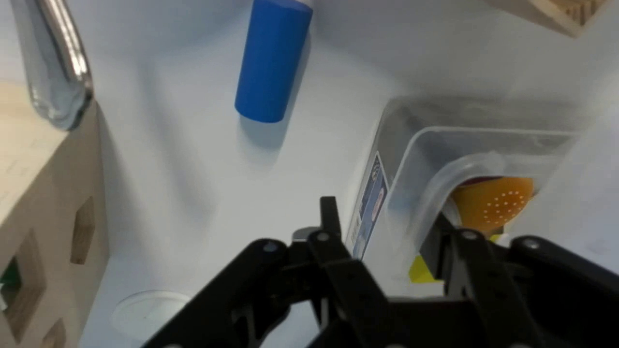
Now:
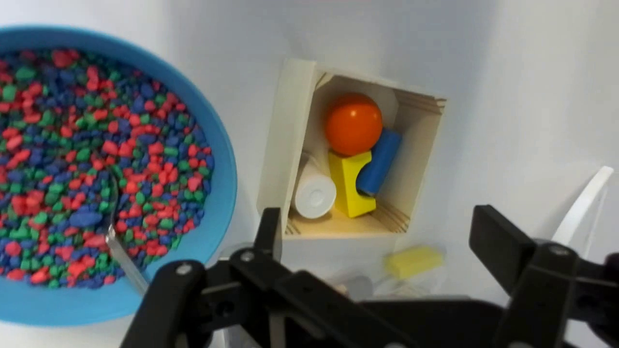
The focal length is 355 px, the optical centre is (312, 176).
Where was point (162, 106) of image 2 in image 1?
out of view
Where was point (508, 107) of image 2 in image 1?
out of view
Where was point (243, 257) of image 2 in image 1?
on the gripper
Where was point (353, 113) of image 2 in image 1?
out of view
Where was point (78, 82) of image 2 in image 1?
out of view
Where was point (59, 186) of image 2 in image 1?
out of view
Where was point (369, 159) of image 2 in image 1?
out of view
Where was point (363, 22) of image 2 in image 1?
out of view
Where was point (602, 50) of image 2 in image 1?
out of view
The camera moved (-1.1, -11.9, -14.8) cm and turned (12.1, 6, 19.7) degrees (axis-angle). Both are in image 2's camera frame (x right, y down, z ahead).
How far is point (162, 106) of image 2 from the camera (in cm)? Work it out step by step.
Match in image 1: out of view, so can't triangulate
Depth by eye ~ 22.7 cm
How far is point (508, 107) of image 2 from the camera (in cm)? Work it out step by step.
Match in image 1: out of view, so can't triangulate
Depth by eye ~ 41.9 cm
